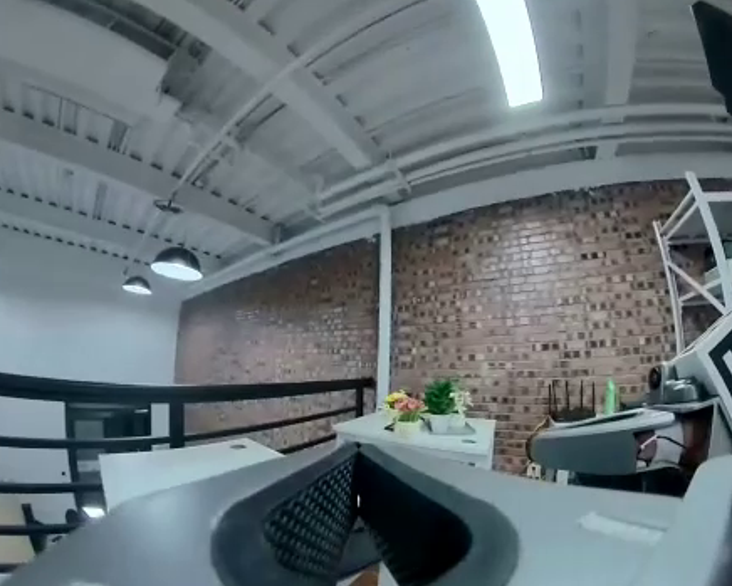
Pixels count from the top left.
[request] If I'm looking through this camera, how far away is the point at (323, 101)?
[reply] About 154 cm.
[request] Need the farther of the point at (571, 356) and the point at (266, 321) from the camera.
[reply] The point at (266, 321).
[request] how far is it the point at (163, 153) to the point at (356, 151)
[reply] About 194 cm.
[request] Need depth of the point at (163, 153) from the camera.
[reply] About 198 cm.
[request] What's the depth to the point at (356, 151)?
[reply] About 190 cm.
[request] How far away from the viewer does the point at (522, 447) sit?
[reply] About 139 cm.
